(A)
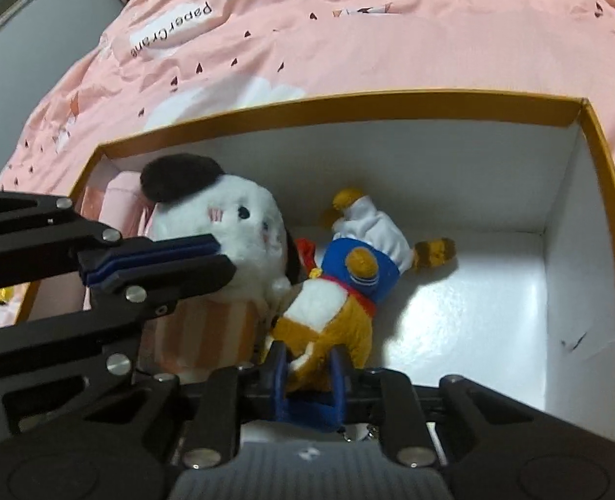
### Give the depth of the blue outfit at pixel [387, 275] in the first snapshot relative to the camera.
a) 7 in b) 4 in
a

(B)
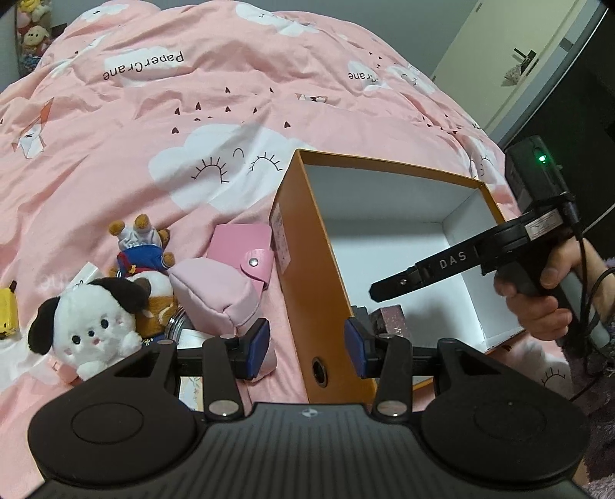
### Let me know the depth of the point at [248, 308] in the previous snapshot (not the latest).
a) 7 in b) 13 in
a

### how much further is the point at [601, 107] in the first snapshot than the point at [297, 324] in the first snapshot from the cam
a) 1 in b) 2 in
a

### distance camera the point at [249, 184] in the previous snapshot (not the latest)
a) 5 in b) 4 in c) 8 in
c

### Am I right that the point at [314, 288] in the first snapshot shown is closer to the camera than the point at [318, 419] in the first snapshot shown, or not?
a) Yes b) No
b

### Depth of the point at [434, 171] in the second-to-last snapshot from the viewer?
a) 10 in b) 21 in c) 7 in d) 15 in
c

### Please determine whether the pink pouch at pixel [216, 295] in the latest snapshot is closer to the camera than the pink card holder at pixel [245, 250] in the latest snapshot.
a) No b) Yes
b

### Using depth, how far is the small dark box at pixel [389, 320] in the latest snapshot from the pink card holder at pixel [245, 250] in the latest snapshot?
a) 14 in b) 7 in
b

